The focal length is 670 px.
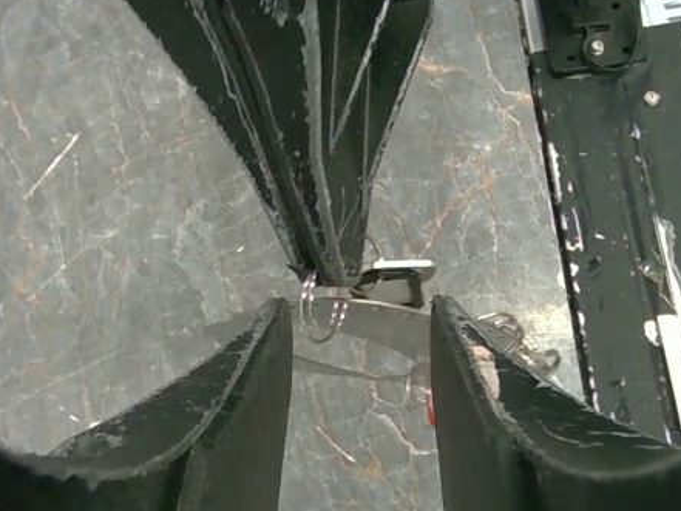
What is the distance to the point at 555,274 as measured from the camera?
439 mm

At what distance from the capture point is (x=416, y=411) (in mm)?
430

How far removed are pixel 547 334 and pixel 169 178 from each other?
1.005 feet

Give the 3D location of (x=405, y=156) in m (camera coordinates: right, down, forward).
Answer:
(0.049, -0.073, 0.490)

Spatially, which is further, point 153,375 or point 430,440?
point 153,375

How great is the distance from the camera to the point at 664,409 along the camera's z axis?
0.400m

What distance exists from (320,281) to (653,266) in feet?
1.081

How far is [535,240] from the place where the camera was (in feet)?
1.472

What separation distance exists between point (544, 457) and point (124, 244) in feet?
1.595

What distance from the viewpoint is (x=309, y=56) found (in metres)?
0.127

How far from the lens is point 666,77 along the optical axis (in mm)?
461

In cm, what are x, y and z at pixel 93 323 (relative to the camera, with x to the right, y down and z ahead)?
(-18.1, 5.0, 50.0)

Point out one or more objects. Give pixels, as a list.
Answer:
- small metal ring (326,307)

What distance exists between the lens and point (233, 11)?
4.87 inches

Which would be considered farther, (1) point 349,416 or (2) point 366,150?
(1) point 349,416

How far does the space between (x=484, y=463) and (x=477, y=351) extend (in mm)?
29

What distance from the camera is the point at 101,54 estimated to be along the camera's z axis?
58.4 cm

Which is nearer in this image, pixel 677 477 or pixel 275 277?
pixel 677 477
